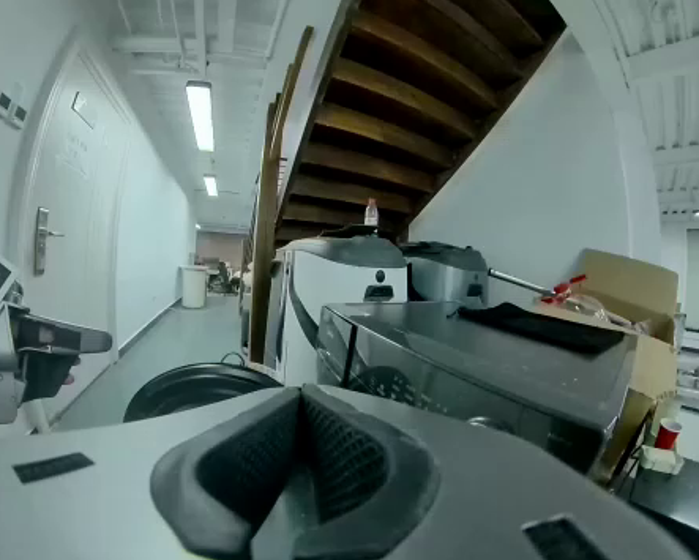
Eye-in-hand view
Could you figure out which of the machine at (482, 357) and point (500, 163) is farther away?
a: point (500, 163)
b: the machine at (482, 357)

a

Between point (333, 240) and the machine at (482, 357), how far is it?
a: 753 millimeters
b: 200 millimeters
c: 388 millimeters

a

Could you estimate how far point (366, 240) is from the camera?
a: 407 millimeters
b: 634 millimeters
c: 986 millimeters
d: 1535 millimeters

c

what is distance of point (149, 147) to the camera
a: 3326 millimeters
b: 1722 millimeters

b

